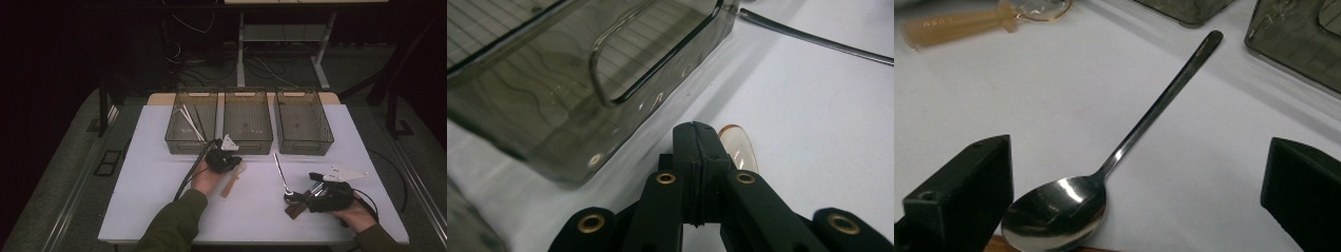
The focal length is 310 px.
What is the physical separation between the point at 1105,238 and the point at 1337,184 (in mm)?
89

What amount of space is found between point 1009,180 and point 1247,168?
4.44 inches

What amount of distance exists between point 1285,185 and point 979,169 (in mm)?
83

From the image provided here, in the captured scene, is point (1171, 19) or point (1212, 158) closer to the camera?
point (1212, 158)

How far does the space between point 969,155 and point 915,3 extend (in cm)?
27.5

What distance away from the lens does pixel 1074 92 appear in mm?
190

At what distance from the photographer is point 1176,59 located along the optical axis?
8.03 inches

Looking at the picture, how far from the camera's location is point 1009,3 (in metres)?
0.24

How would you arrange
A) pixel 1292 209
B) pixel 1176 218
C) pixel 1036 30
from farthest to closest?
pixel 1036 30, pixel 1176 218, pixel 1292 209

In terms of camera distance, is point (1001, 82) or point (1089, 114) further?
point (1001, 82)

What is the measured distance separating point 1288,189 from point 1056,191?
0.09 meters

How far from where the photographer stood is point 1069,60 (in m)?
0.21

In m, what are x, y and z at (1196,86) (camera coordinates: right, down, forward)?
(0.047, -0.023, 0.188)

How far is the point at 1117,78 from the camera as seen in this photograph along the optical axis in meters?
0.20

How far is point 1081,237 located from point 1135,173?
0.148ft

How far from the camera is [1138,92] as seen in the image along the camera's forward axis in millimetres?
187

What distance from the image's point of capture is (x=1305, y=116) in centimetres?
17.0

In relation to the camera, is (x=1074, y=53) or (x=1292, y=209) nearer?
(x=1292, y=209)

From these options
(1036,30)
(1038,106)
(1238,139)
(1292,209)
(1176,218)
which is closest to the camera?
(1292,209)

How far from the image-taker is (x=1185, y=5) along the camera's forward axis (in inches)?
8.46

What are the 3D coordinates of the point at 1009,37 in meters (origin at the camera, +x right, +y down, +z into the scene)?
(-0.081, -0.066, 0.231)

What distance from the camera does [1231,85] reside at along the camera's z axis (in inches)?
7.35

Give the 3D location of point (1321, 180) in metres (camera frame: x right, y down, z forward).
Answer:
(0.050, 0.013, 0.077)
